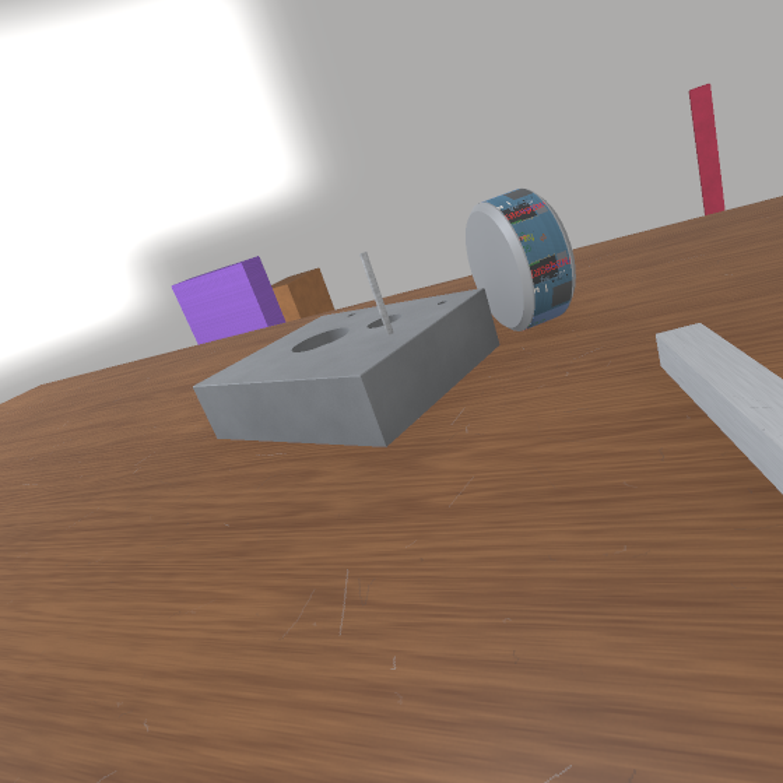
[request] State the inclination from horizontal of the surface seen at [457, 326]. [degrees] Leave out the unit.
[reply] 90
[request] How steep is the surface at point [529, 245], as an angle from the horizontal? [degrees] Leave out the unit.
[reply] 71
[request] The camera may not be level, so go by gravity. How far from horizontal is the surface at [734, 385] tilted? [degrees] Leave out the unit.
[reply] 0
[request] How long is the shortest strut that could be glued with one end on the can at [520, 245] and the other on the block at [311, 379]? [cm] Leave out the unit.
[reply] 1.4
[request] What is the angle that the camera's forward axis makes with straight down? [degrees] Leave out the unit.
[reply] 71
